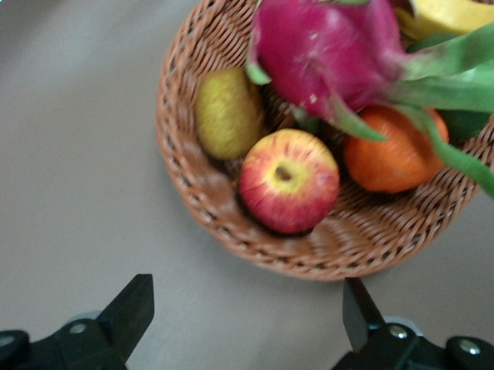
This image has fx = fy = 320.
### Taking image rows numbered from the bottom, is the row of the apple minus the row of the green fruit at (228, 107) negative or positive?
Negative.

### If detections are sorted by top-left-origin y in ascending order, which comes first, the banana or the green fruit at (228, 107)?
The banana.

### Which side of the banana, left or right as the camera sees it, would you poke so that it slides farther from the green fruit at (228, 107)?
Left.

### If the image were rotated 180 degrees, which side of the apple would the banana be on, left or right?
Left.

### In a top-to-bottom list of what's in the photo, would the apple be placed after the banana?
Yes.

